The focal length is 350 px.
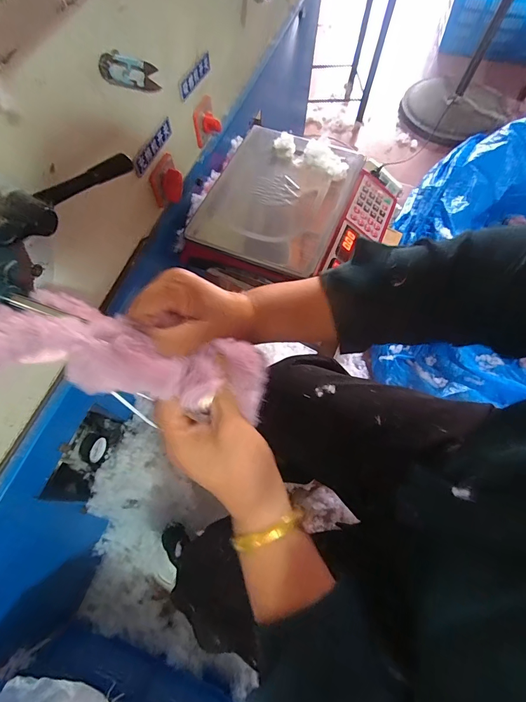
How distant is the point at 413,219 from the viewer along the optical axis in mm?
1123

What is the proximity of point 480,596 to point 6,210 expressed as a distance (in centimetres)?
44.5

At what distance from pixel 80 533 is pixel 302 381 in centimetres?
57.8

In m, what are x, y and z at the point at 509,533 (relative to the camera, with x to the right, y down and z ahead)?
(0.137, 0.101, 0.196)

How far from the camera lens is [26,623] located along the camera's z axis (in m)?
0.64

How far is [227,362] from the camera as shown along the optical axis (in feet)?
0.92

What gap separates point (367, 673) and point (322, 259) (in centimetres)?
52.6

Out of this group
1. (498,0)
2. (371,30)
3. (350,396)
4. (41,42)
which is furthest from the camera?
(498,0)

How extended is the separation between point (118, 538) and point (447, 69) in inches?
85.57

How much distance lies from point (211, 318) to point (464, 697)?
0.890 ft

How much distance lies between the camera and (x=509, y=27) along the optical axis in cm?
154.7

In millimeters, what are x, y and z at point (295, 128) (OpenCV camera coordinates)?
(132, -915, 1455)

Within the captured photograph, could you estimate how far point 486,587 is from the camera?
0.636 ft

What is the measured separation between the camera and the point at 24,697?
1.295ft

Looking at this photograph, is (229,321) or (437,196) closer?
(229,321)

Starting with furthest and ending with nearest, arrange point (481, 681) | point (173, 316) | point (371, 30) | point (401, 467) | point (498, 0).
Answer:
point (498, 0) > point (371, 30) > point (401, 467) > point (173, 316) > point (481, 681)

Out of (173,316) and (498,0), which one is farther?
(498,0)

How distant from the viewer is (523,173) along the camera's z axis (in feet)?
3.90

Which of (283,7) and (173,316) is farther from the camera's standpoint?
(283,7)

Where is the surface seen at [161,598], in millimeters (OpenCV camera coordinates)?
(-226, 548, 782)

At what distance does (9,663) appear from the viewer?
0.55 m

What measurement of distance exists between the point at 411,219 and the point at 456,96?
0.76 metres

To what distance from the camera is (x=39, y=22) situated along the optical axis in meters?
0.30
